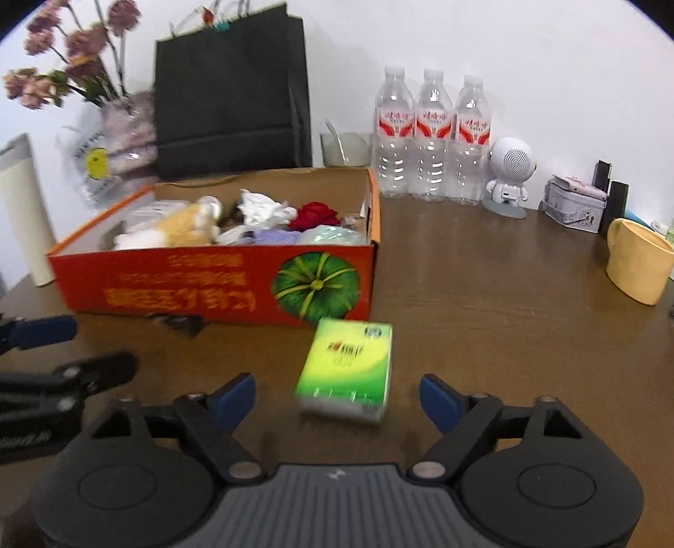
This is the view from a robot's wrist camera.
Are the camera and the flower vase at (122, 131) separated by more than 20 cm?
a: No b: Yes
Answer: b
Are the camera and the black paper bag at (232, 93) separated by more than 21 cm?
a: No b: Yes
Answer: b
Are the camera and the tin at (574, 202) separated by more than 20 cm?
a: No b: Yes
Answer: b
Are the camera and pixel (140, 270) separated by more than 9 cm?
a: No b: Yes
Answer: b
Are the camera and the green tissue pack at (347, 367) separated by more than 8.2 cm?
a: Yes b: No
Answer: a
Are the camera and pixel (135, 271) separated by more than 38 cm?
a: No b: Yes
Answer: a
